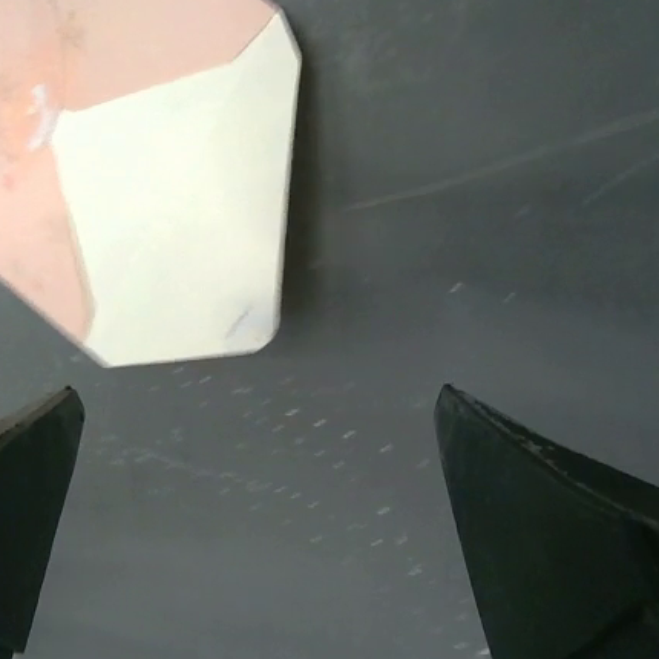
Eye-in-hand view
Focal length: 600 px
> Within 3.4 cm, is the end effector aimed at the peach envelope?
no
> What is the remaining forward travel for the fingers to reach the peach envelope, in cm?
11.2 cm
